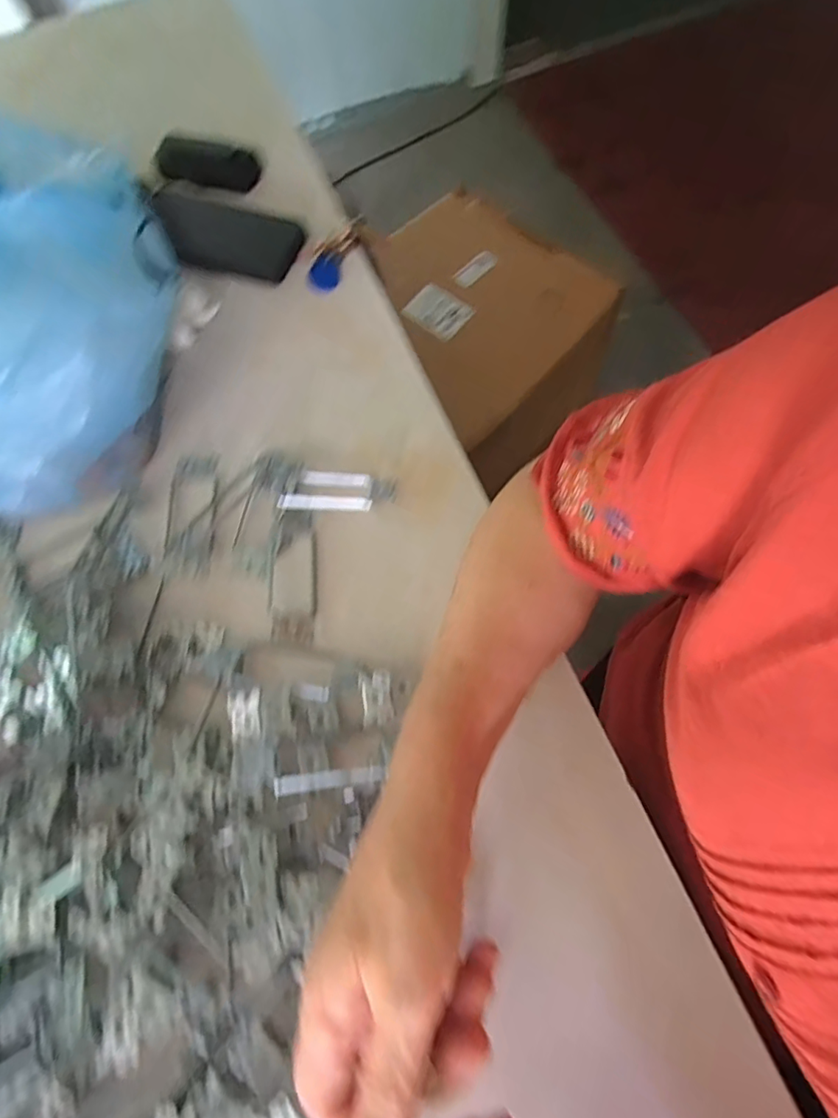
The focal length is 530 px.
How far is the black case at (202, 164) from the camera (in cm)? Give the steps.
Edge pixels: (154, 154), (261, 173)
Actual size ≈ 11.1 cm
Size in the image = √((261 - 154)² + (173 - 154)²) = 109 px
Depth = focal length × actual size / size in the image = 530 × 11.1 / 109 = 54.0 cm
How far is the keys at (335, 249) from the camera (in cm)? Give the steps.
Edge pixels: (358, 216), (317, 290)
Actual size ≈ 8.0 cm
Size in the image = √((358 - 317)² + (290 - 216)²) = 85 px
Depth = focal length × actual size / size in the image = 530 × 8.0 / 85 = 49.9 cm
